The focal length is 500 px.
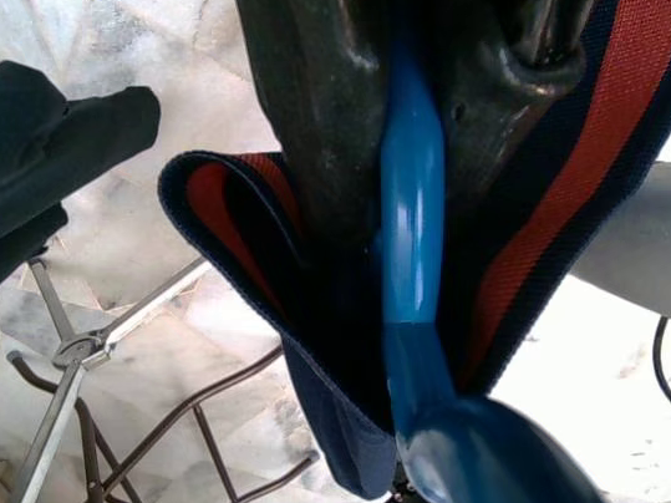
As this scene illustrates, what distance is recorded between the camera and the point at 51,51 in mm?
835

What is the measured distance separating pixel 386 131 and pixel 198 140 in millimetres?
876

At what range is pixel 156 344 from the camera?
3.633ft

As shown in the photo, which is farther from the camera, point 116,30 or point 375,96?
point 116,30

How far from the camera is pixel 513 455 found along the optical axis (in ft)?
0.20

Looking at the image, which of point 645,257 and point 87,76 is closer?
point 645,257

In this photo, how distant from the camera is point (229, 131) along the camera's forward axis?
874mm

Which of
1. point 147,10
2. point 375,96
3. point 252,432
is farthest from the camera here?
point 252,432

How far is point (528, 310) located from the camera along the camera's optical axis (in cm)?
7.8

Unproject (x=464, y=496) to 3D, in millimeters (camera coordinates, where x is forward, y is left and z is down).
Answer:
(64, -17, 33)

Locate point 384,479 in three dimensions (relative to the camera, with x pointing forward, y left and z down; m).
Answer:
(0.171, -0.017, 0.081)

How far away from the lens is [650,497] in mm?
1357

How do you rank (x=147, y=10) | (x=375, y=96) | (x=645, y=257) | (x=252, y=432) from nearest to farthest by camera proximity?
(x=375, y=96)
(x=645, y=257)
(x=147, y=10)
(x=252, y=432)

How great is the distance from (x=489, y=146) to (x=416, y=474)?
5.4 centimetres

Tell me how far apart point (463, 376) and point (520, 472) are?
0.02m

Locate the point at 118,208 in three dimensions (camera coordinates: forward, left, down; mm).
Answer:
(953, 408, -81)

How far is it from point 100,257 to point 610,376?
1.19 m

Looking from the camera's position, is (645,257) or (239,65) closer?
(645,257)

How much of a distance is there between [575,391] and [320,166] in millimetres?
1320

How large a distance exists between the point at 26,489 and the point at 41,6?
713 millimetres

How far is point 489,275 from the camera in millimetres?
84

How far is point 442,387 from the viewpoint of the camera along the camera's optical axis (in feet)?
0.25

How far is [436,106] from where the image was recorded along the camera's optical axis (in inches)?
2.50
